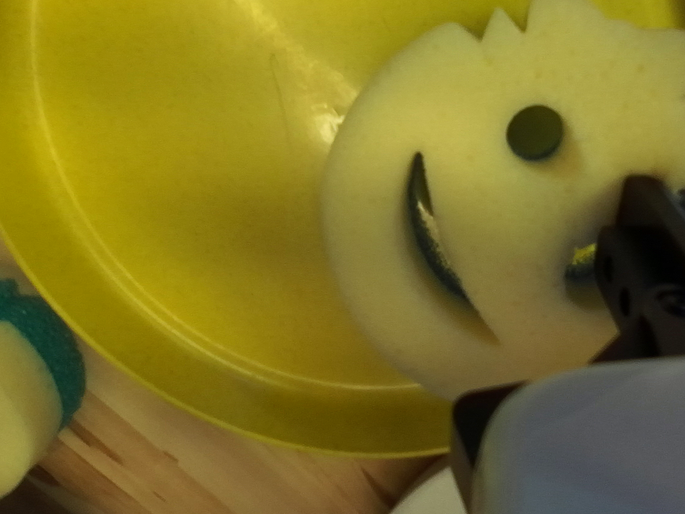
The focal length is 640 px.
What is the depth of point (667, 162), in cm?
15.0
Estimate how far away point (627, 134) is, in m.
0.151
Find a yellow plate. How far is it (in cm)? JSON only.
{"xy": [175, 21], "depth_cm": 21.2}
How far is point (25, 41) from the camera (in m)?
0.217
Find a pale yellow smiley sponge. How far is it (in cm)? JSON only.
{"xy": [504, 123], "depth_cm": 15.4}
